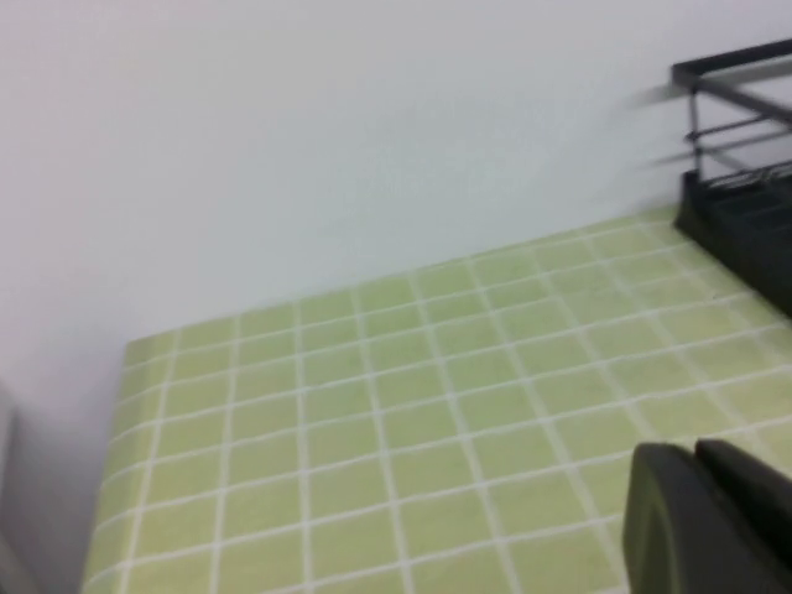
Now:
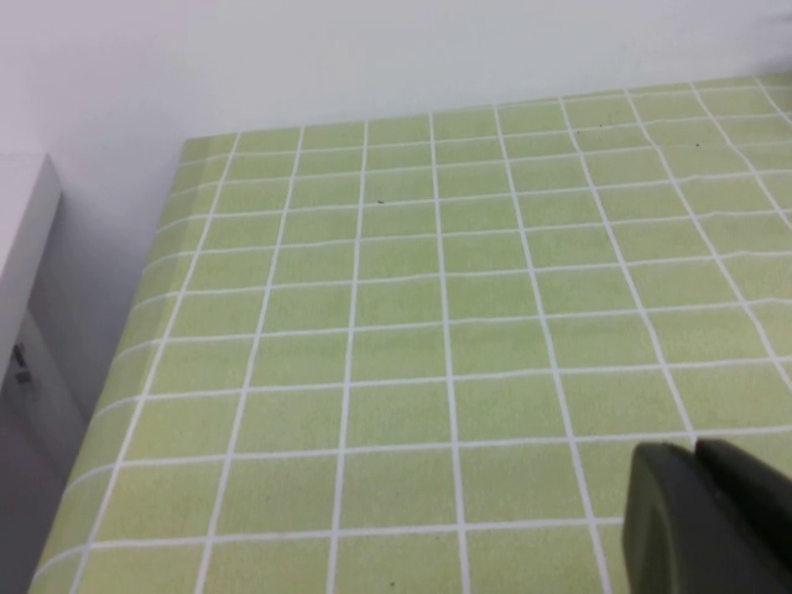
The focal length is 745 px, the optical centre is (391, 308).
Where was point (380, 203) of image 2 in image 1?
[318, 385]
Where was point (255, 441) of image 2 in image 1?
out of view
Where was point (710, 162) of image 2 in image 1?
[607, 306]
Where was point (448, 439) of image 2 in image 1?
out of view
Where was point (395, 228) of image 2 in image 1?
[335, 410]
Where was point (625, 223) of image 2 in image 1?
[544, 376]
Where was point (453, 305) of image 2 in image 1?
[397, 484]
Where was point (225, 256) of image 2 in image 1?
[177, 463]
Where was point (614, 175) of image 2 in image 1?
[525, 329]
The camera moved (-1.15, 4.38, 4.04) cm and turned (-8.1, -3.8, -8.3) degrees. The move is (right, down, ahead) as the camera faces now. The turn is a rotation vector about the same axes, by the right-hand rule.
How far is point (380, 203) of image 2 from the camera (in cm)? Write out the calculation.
In image 1: (318, 385)
Lens distortion: small
Corrected for the turn = (318, 385) rotated by (8.1, 3.8, 8.3) degrees = (365, 272)
Shift in y = 272 - 203 = 69 px
Pixels from centre = 272 - 308 = -36 px
Depth = (focal length * move down - pixels from centre * move ahead) / shift = (745 * 4.38 - (-36) * 4.04) / 69 = (3263.1 - (-145.44)) / 69 = 3408.54 / 69 = 49.4 cm
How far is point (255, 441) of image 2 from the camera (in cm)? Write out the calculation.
In image 1: out of view, so can't triangulate
Depth by eye ≈ 34.1 cm
